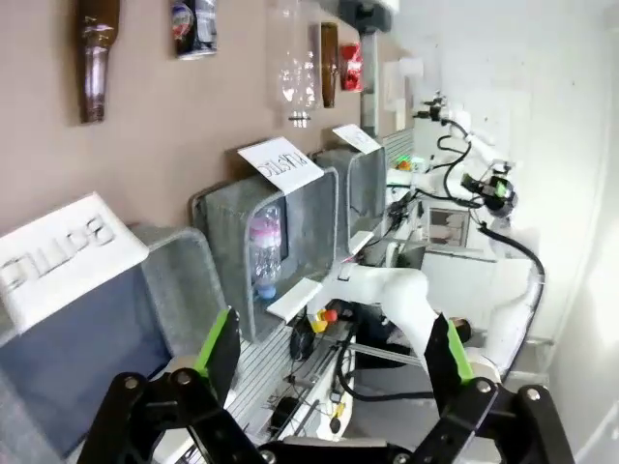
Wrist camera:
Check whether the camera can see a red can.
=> Yep
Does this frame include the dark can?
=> Yep
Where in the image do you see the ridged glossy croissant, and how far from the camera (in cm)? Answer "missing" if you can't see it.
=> missing
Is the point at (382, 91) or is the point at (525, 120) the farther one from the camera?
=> The point at (525, 120)
